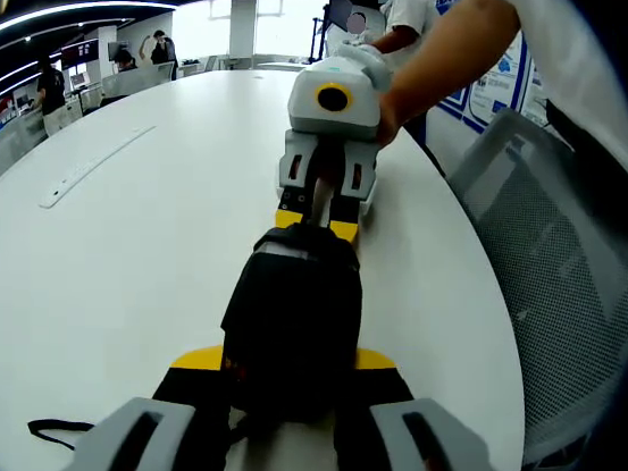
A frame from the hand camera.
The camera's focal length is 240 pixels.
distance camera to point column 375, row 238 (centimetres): 22
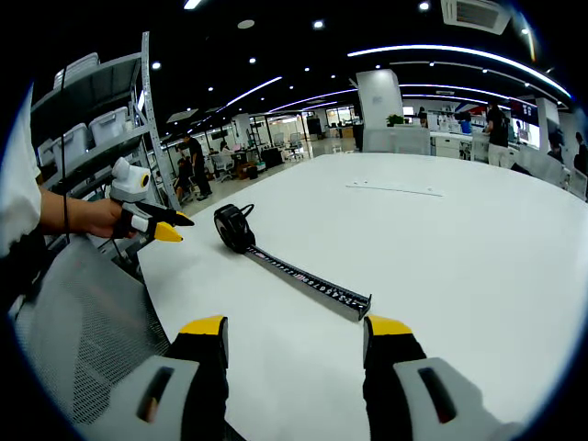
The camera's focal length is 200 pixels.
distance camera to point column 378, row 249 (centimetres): 29
